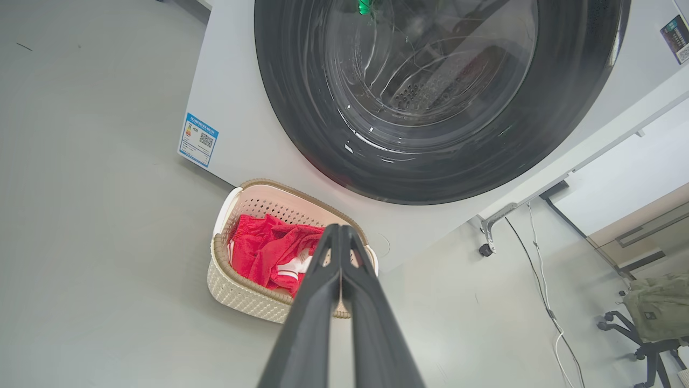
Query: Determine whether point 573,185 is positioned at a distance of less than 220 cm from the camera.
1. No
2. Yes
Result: 1
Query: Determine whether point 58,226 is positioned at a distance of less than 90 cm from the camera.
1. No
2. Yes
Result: 2
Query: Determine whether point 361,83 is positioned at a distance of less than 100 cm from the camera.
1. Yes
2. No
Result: 1
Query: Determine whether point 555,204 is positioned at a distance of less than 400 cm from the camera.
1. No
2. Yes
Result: 2
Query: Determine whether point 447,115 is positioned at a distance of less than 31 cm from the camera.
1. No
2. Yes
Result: 1
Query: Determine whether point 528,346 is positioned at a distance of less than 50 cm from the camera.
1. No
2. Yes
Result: 1
